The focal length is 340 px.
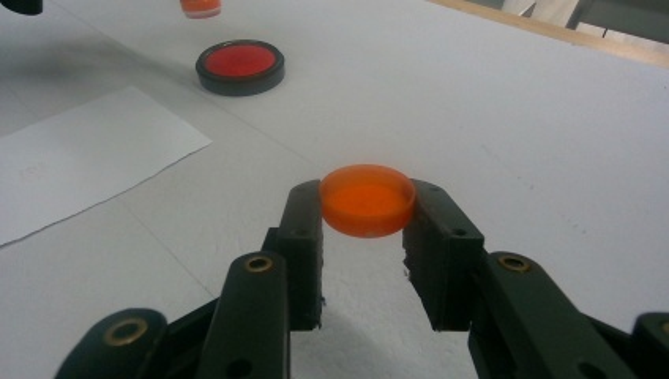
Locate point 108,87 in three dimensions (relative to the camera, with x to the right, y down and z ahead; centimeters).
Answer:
(-17.3, -7.8, 26.1)

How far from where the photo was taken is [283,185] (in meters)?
0.196

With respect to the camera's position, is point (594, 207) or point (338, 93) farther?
point (338, 93)

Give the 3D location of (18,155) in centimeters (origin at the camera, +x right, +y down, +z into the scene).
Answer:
(-19.3, -2.0, 20.8)

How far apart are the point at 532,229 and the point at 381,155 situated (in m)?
0.093

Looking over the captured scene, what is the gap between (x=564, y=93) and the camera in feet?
0.885

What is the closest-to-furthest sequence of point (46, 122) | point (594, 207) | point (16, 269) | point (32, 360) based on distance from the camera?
point (32, 360) → point (16, 269) → point (594, 207) → point (46, 122)

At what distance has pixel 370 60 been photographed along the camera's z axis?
0.299m

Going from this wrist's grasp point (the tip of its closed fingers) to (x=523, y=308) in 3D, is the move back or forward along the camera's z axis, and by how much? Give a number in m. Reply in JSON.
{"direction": "back", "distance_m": 0.056}

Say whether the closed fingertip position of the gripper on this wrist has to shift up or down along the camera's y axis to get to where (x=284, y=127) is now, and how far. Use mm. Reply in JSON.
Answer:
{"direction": "up", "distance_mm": 49}

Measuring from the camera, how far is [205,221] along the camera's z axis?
17.7 centimetres

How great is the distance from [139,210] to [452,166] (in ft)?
0.590

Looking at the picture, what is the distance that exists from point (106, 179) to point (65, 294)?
72 mm

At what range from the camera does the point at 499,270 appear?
0.218 ft

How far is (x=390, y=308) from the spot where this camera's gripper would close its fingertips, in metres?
0.060

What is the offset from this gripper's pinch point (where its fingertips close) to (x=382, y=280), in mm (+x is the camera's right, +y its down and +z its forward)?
(14, 35, 45)

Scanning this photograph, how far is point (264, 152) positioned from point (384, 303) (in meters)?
0.118

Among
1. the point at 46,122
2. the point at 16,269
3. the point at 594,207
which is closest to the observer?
the point at 16,269

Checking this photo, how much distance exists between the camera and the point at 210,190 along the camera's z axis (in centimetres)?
19.2

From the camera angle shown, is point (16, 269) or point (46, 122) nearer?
point (16, 269)

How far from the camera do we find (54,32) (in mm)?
320

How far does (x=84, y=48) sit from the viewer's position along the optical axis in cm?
30.2

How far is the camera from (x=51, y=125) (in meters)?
0.228

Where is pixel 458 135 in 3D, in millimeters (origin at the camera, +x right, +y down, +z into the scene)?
(84, -37, 232)

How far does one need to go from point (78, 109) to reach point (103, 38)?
4.60 inches

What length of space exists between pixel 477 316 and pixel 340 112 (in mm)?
194

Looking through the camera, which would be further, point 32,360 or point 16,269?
point 16,269
